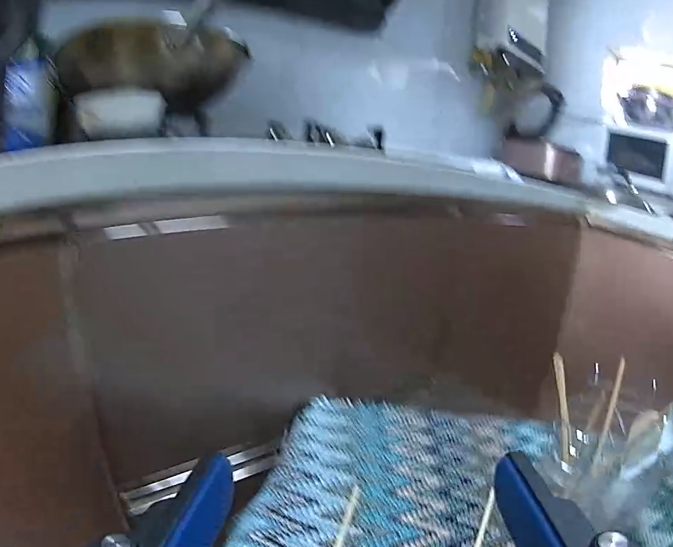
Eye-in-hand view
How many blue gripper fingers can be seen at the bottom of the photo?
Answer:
There are two blue gripper fingers.
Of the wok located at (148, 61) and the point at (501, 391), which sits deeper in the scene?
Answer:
The point at (501, 391)
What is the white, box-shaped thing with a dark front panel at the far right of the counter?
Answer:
It looks like a microwave.
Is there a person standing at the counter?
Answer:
No.
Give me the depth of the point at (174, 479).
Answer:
0.465 m
